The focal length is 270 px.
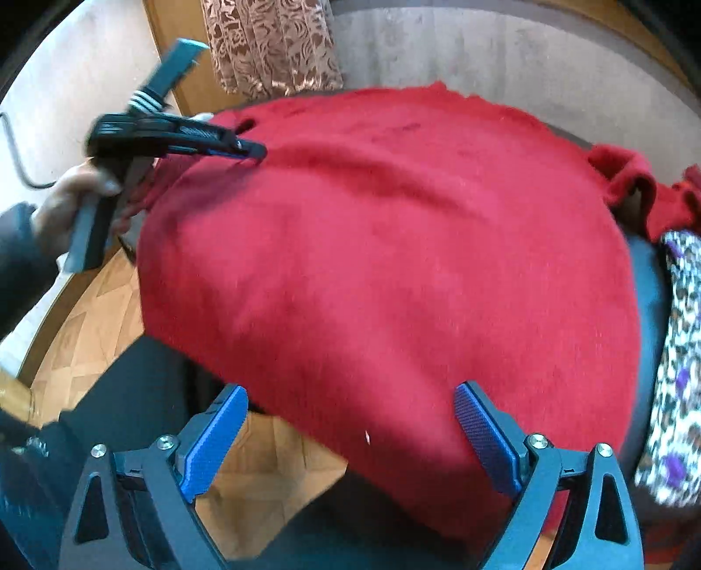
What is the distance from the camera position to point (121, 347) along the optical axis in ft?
2.693

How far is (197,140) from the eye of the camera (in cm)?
13.2

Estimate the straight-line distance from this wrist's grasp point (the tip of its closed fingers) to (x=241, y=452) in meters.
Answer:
0.783

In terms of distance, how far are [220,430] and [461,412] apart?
0.327 feet

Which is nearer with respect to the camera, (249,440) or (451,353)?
(451,353)

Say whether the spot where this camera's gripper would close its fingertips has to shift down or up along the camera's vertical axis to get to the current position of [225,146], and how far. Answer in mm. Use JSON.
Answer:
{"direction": "up", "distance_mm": 151}

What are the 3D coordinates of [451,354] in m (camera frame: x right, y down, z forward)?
(0.049, 0.025, 0.126)

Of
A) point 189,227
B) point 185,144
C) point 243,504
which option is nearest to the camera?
point 185,144

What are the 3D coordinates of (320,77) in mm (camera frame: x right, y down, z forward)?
(-80, -589, 513)

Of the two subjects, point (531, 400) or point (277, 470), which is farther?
point (277, 470)

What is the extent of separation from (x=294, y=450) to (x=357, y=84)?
43.81 inches

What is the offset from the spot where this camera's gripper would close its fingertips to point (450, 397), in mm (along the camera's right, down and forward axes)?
(46, 7, -13)

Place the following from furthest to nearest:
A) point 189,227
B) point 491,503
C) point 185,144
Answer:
point 189,227 → point 185,144 → point 491,503

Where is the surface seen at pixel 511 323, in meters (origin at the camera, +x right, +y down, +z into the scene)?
(0.087, 0.010, 0.128)

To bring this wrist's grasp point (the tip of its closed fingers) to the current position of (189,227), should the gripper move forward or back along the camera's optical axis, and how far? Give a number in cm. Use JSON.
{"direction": "forward", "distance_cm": 4.1}

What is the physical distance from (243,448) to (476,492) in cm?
81.0

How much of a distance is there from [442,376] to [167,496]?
0.121 meters

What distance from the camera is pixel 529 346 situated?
0.121 metres

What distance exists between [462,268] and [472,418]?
3.33 inches

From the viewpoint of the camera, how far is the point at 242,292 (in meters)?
0.148

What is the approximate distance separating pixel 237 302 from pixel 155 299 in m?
0.095

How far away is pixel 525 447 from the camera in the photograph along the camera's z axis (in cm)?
6.6

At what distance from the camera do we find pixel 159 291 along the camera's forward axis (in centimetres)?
17.1

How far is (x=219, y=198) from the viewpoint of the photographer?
184 millimetres

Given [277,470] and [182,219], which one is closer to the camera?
[182,219]

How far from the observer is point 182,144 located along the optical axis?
127 millimetres

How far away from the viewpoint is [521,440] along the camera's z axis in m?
0.068
